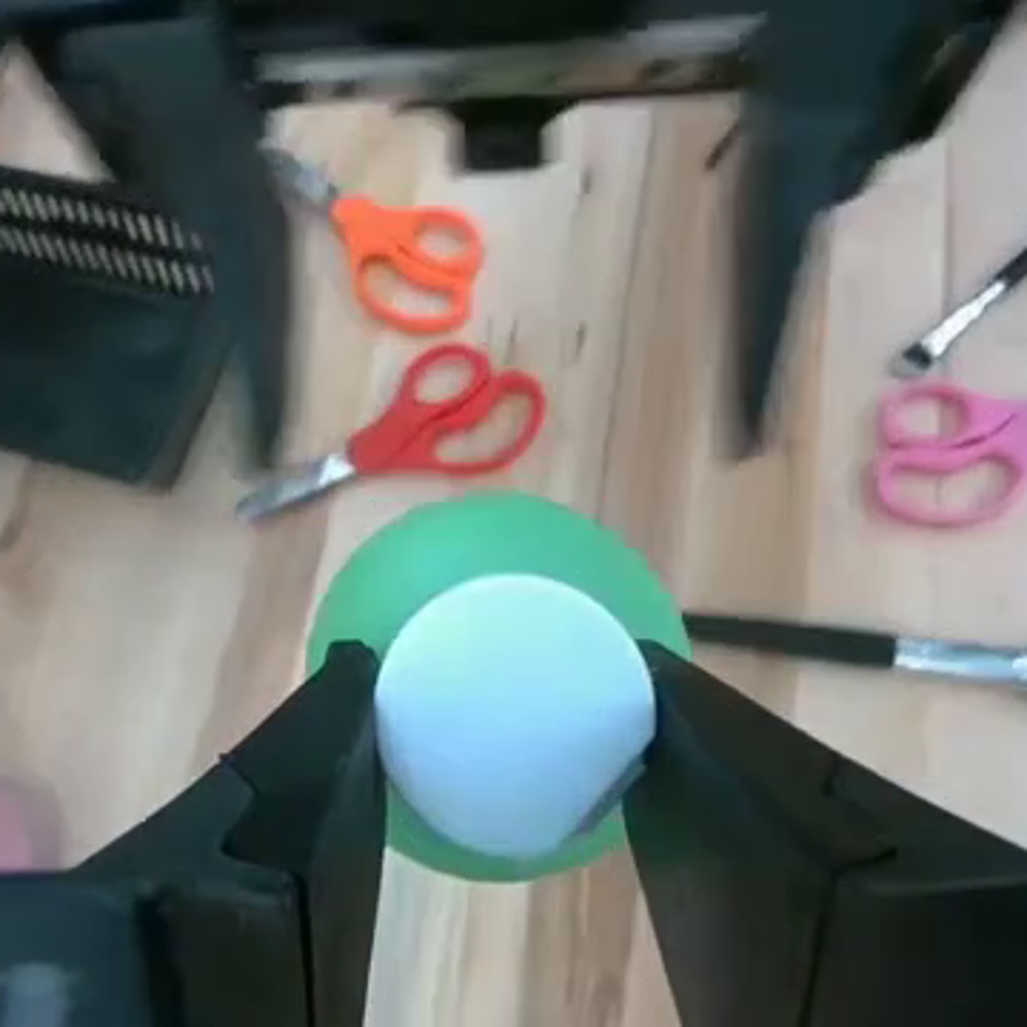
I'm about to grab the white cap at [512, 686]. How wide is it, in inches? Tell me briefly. The breadth of the white cap at [512, 686] is about 1.0 in.
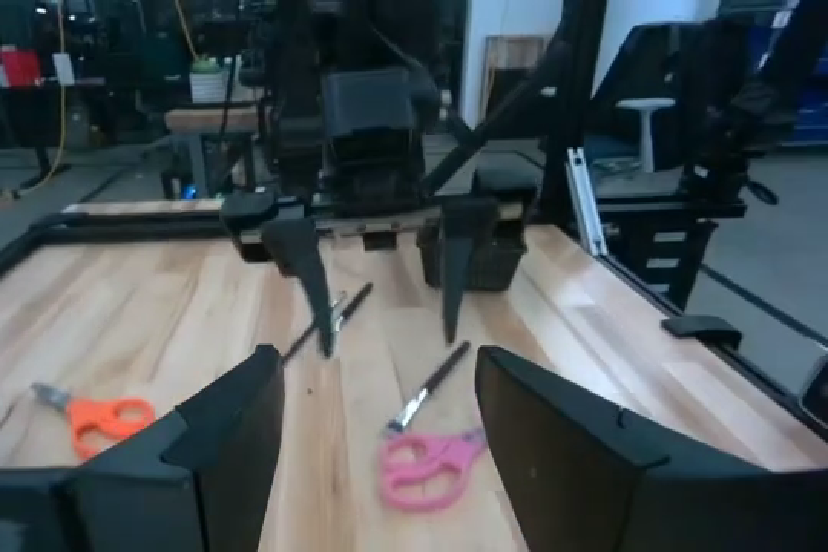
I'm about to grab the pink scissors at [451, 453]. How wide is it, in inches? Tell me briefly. The breadth of the pink scissors at [451, 453] is about 2.2 in.
